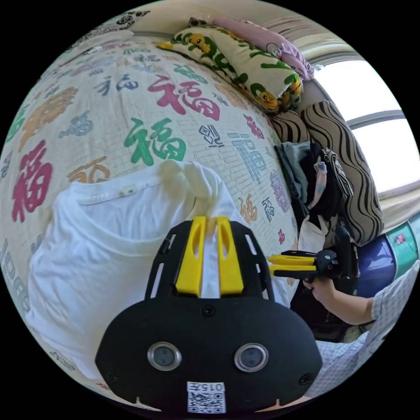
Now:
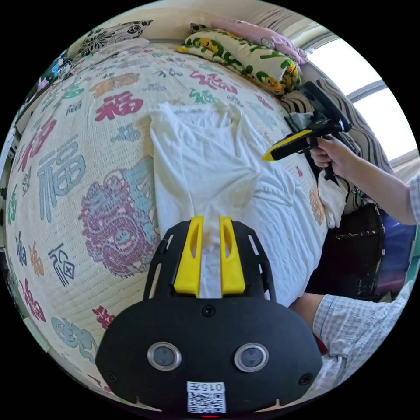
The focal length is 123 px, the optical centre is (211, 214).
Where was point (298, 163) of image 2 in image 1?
[282, 222]
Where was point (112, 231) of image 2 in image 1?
out of view
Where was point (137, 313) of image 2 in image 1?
on the gripper
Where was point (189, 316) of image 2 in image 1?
on the gripper
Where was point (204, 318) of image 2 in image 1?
on the gripper
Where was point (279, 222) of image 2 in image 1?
hidden
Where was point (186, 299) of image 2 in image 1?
on the gripper
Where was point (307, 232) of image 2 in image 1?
hidden
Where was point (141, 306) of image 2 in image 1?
on the gripper
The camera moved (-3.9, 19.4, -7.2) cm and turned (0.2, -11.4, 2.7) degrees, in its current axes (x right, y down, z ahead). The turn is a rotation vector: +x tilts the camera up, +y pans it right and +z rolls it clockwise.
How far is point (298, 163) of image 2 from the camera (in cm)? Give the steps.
In image 1: (282, 222)
Lens distortion: too large to triangulate
Depth ≈ 34.8 cm
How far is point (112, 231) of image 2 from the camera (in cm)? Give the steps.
In image 1: out of view, so can't triangulate
Depth ≈ 12.5 cm
